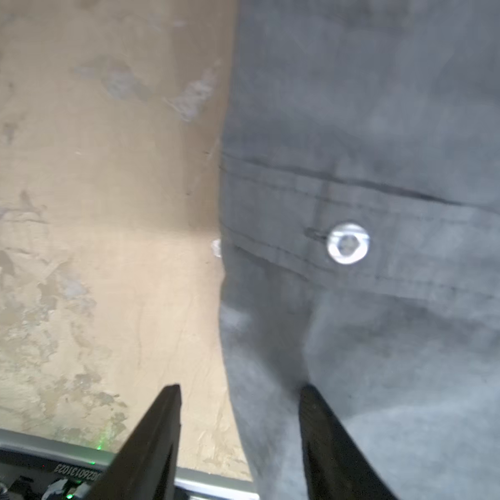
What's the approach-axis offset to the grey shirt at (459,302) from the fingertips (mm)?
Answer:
10 mm
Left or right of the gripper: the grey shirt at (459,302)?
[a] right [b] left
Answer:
a
